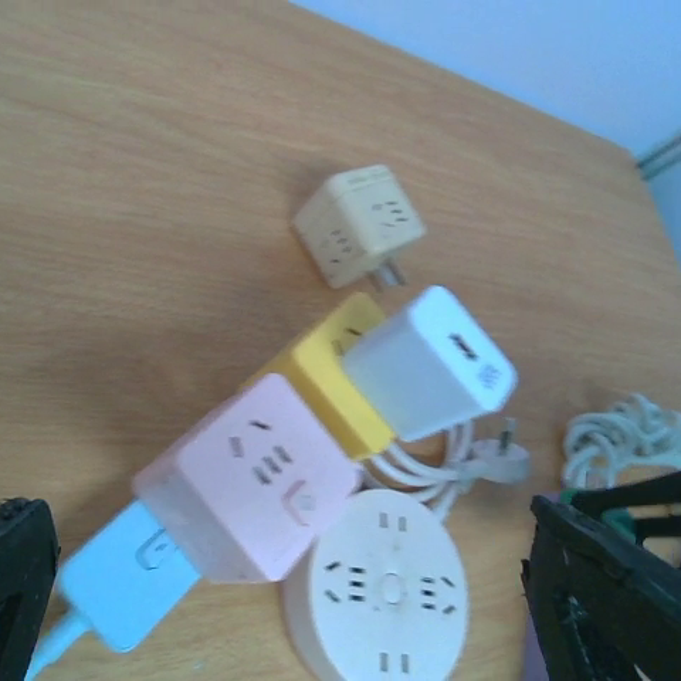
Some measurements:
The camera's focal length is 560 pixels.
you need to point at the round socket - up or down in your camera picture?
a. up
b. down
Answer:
b
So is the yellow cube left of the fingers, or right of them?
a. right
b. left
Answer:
a
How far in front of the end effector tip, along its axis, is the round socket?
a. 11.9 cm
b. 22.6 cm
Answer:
a
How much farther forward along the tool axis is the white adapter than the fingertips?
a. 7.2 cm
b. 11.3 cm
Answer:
b
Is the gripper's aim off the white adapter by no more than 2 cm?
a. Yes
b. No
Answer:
b
